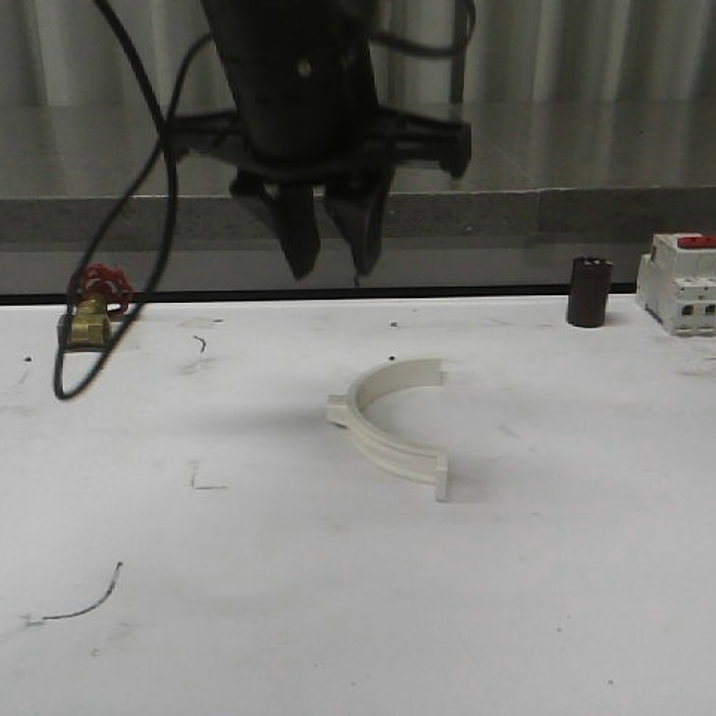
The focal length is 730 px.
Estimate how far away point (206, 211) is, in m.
0.62
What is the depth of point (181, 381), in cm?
52.3
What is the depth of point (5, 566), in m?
0.35
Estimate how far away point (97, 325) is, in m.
0.56
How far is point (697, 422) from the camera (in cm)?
46.1
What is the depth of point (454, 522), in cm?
37.5
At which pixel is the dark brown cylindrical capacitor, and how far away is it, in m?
(591, 276), 0.576 m
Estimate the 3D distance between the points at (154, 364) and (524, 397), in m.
0.27
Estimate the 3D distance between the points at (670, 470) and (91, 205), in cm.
48.9
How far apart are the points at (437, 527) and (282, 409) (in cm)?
15.4
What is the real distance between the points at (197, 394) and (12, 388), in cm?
13.3
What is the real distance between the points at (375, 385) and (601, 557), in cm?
18.7
